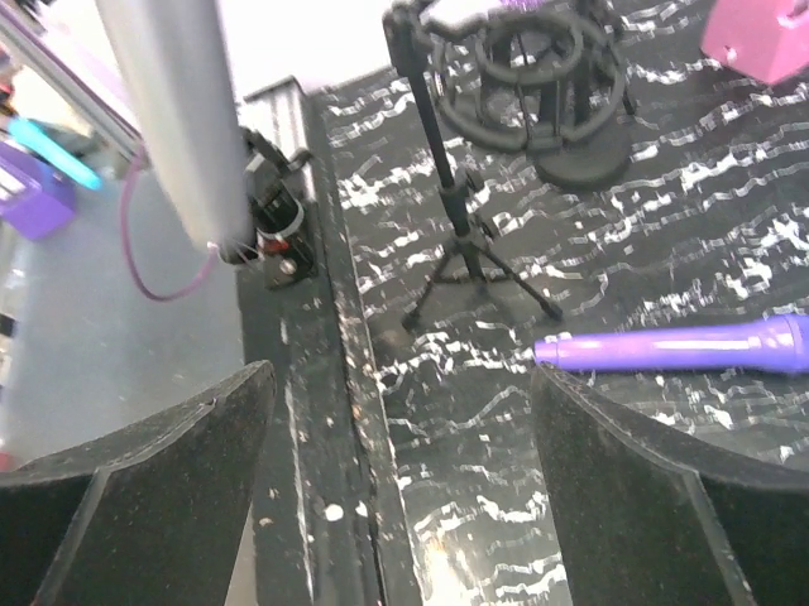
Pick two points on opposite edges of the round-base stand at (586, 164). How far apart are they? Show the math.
Physical size: about 10.2 cm
Opposite edges: (550, 183), (631, 142)
Size in the image = sqrt((631 - 550)^2 + (183 - 142)^2) = 91 px
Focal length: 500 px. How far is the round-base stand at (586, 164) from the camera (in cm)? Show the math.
Distance = focal length * physical size / size in the image = 500 * 10.2 / 91 = 56.0 cm
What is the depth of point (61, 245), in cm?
80.8
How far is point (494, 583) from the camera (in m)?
0.405
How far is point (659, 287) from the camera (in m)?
0.484
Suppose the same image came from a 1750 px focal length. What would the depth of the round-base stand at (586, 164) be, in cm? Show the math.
Distance = focal length * physical size / size in the image = 1750 * 10.2 / 91 = 196.2 cm
